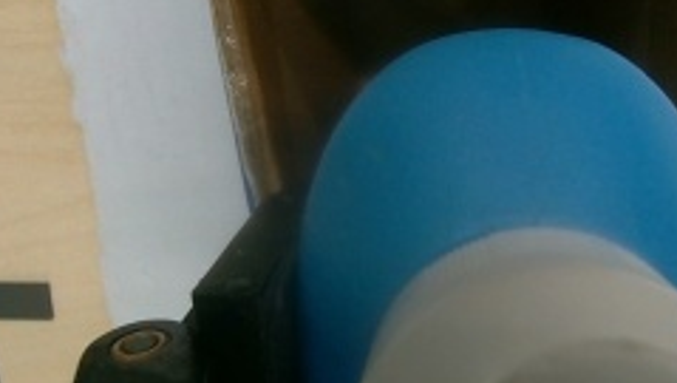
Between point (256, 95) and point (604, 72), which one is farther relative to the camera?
point (256, 95)

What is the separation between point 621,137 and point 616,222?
0.01m

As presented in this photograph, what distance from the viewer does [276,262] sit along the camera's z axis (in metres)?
0.08

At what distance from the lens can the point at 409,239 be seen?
72 millimetres

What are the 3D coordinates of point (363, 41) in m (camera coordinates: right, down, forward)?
(0.012, -0.067, 0.276)

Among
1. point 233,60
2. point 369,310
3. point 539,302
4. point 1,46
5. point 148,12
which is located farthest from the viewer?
point 1,46

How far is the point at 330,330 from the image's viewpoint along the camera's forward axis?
0.261 ft

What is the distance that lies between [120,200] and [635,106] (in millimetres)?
290

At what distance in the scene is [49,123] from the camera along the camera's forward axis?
32.9 cm

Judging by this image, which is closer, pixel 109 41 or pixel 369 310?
pixel 369 310

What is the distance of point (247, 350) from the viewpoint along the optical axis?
75 millimetres

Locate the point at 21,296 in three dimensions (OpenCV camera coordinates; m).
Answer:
(-0.166, 0.055, 0.354)

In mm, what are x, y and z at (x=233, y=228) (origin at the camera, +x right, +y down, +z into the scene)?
(-50, 18, 316)

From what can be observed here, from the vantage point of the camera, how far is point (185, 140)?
1.019 feet

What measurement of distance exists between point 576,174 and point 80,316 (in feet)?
1.09

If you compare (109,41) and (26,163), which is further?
(26,163)

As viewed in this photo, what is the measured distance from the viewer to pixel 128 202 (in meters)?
0.33

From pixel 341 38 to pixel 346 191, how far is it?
0.19 meters

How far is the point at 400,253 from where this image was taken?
0.07 m

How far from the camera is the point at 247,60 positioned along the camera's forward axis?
0.425 ft

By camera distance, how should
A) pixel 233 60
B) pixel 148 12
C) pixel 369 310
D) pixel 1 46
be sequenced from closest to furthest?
pixel 369 310 < pixel 233 60 < pixel 148 12 < pixel 1 46

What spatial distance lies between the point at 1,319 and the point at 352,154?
1.112 ft

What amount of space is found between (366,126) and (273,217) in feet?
0.07
